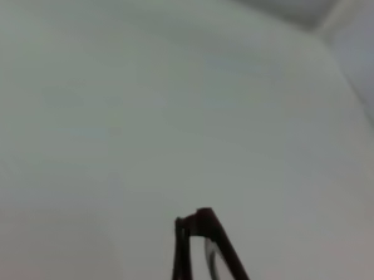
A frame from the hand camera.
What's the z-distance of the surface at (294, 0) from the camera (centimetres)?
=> 74.1 cm
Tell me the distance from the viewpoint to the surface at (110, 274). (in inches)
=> 15.4 in
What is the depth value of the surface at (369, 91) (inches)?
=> 27.0 in
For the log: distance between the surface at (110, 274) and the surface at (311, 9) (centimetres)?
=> 44.4 cm
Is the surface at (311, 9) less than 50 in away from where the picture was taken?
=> Yes
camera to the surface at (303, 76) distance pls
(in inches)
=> 26.9 in
